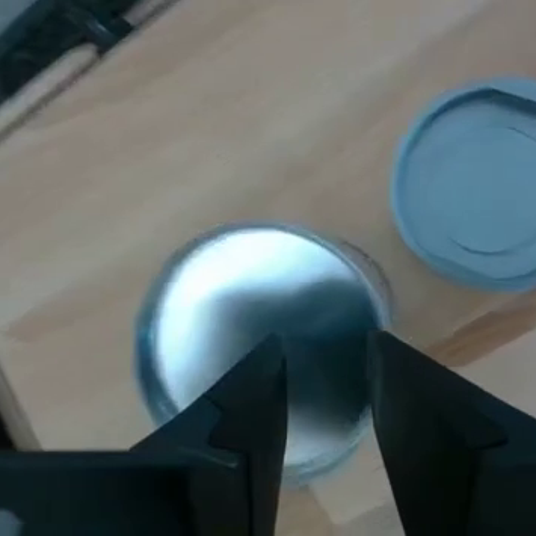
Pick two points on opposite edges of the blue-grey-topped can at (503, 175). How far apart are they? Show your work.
Actual size ~ 6.4 cm
Edge pixels: (503, 79), (503, 289)
Size in pixels = 289 - 79 = 210 px
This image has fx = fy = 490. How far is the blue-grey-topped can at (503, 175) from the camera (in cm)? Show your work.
Distance = focal length * actual size / size in pixels = 490 * 6.4 / 210 = 14.9 cm
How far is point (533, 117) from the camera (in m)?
0.151
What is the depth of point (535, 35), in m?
0.200
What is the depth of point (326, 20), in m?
0.219
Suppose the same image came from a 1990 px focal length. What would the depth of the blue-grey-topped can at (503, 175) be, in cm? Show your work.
Distance = focal length * actual size / size in pixels = 1990 * 6.4 / 210 = 60.6 cm
